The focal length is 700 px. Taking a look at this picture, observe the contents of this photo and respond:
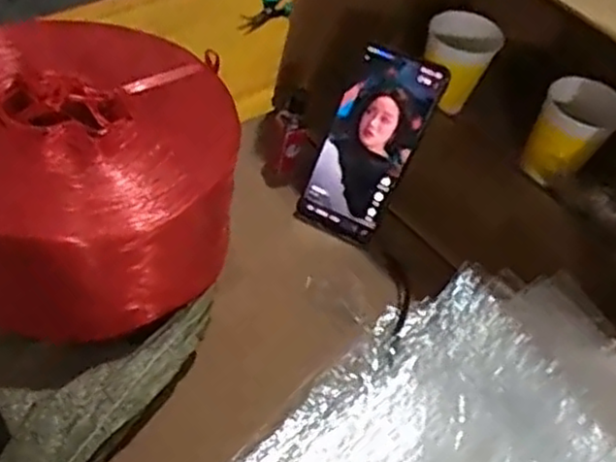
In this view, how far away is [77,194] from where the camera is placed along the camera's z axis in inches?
18.68

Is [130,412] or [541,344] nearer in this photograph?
[130,412]

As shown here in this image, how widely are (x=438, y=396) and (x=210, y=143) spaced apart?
254mm

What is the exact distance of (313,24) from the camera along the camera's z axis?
0.705 m

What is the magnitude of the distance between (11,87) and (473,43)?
0.460m

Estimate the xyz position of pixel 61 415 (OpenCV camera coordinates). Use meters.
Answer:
(-0.174, 0.131, 0.467)

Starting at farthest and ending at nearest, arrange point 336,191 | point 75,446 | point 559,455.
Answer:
point 336,191 → point 559,455 → point 75,446

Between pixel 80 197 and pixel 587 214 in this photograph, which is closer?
pixel 80 197

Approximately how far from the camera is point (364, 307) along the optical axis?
0.603 meters

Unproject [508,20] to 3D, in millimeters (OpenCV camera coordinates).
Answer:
(187, -200, 756)

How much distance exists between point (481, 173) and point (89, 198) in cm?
45.9

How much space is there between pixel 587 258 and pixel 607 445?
20.3 centimetres

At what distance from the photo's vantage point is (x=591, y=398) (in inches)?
22.06

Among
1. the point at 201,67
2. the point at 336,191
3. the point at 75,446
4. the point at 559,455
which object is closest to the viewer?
the point at 75,446

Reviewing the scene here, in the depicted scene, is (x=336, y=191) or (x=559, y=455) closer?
(x=559, y=455)

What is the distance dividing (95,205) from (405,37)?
0.405 metres

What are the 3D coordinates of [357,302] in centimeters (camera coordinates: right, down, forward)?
(4.0, 6.1, 60.8)

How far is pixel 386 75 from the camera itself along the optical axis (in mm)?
613

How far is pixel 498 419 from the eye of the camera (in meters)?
0.536

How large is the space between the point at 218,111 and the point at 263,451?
26.7cm

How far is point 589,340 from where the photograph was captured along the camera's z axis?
0.583m

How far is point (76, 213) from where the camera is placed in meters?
0.466

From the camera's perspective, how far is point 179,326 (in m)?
0.534
